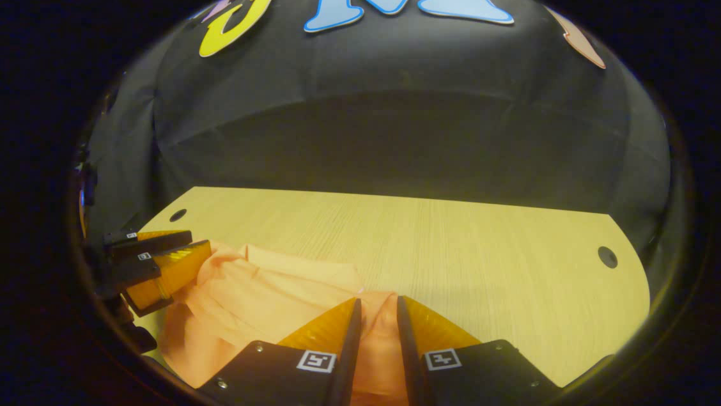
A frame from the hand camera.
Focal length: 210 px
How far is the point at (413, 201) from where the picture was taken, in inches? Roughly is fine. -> 12
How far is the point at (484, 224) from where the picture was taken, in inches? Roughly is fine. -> 9
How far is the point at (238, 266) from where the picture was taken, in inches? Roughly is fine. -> 8
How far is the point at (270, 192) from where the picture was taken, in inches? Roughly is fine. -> 14
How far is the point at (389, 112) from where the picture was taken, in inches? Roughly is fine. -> 10
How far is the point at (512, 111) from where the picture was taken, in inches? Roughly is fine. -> 8
